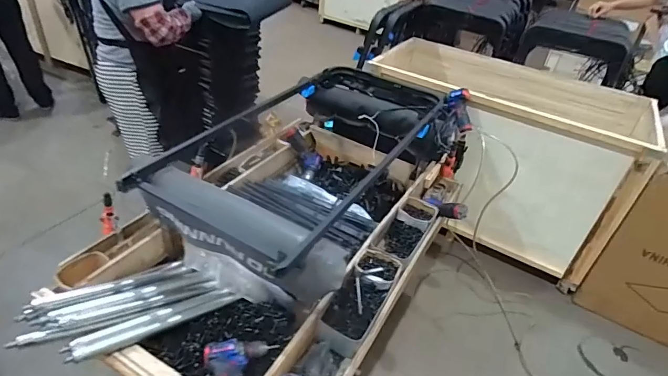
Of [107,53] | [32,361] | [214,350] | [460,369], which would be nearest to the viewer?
[214,350]

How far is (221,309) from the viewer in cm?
110.3

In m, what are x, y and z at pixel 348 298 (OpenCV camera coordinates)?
(0.038, 0.294, 1.097)

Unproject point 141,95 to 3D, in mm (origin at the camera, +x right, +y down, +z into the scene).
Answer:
(-788, -379, 1687)

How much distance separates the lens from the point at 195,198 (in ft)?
3.585

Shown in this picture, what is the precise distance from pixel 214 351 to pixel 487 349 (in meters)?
1.372

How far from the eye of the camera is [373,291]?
113.5 centimetres

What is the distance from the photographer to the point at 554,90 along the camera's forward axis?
213.6 centimetres

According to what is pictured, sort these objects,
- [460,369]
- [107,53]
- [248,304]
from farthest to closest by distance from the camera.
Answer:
1. [460,369]
2. [107,53]
3. [248,304]

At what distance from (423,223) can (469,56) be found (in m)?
1.336

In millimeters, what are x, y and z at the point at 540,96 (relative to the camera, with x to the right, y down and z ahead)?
(1082, -480, 2164)

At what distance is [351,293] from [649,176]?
130.5 cm

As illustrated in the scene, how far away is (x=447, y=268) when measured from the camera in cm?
212.2

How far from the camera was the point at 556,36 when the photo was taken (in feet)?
6.783

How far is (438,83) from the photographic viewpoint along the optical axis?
6.576 feet

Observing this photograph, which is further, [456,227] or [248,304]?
[456,227]

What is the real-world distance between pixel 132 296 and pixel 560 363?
1.649 meters

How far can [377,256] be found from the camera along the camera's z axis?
4.008ft

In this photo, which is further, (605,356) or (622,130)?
(622,130)

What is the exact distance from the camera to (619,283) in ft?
5.994

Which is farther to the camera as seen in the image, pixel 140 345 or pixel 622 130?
pixel 622 130

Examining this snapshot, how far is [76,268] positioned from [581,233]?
195.6 cm

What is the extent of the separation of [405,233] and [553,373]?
93.8 centimetres
